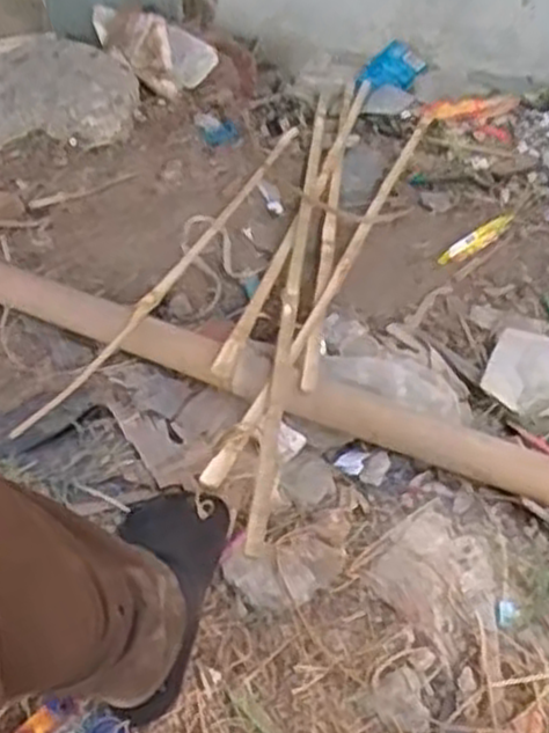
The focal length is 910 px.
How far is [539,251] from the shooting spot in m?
1.195

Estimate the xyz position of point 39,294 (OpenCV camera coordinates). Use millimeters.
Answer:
(-278, -84, 1071)

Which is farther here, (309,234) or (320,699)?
(309,234)

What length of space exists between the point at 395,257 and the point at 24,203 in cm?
49.7

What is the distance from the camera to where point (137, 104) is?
1.324 meters

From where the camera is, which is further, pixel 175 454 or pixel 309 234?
pixel 309 234

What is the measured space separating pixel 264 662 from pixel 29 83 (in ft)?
2.939

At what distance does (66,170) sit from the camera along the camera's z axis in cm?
127.2

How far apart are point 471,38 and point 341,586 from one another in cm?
91.7

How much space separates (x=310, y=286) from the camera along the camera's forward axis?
1.099 m

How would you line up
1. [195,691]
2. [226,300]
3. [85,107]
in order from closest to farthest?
[195,691] → [226,300] → [85,107]

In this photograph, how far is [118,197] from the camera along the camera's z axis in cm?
124.1

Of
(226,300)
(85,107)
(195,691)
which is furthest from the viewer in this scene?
(85,107)

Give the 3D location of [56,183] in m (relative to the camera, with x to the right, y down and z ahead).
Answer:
(-0.304, -0.253, 1.271)

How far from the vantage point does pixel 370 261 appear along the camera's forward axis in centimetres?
115.8

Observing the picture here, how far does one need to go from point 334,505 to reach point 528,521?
0.630 ft

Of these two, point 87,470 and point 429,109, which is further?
point 429,109

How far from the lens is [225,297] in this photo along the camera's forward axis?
1.112m

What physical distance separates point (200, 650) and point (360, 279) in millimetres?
521

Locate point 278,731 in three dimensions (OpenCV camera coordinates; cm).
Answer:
(0.3, 31.1, 75.3)

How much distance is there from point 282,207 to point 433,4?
0.427 m

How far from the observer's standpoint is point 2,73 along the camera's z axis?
1.321 meters

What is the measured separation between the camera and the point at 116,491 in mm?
908
